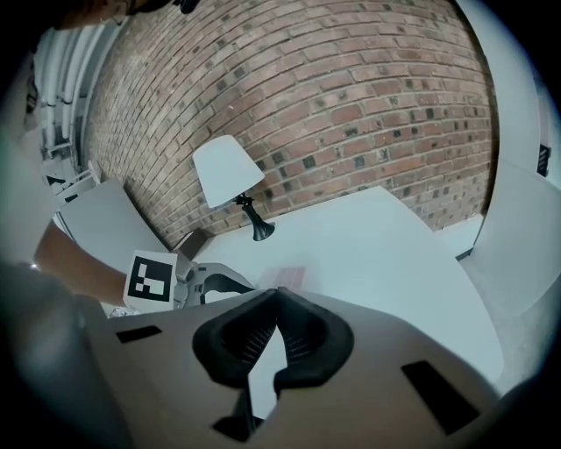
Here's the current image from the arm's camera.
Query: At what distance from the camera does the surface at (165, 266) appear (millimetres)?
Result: Around 148 mm
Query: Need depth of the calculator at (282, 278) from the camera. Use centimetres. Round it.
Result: Around 31 cm
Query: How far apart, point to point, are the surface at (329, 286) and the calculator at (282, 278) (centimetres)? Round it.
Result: Around 11 cm
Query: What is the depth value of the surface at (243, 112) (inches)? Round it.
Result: Around 15 in
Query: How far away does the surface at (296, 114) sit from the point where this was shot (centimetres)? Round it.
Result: Around 37 cm
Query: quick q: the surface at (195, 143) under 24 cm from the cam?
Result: No
